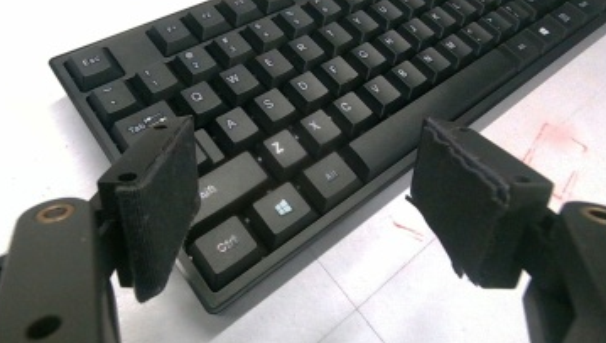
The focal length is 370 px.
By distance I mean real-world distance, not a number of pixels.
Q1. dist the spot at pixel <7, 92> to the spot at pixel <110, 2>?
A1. ~7.3 cm

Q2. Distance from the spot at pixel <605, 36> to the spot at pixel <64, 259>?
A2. ~32.7 cm

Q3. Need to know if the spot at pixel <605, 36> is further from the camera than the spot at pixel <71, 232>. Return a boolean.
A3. true

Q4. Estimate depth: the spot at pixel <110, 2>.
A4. ~19.2 cm

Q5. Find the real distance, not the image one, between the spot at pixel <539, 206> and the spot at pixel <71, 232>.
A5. ~9.2 cm

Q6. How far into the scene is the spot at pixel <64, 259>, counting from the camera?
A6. ~6.0 cm

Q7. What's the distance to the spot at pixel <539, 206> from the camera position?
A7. ~7.7 cm

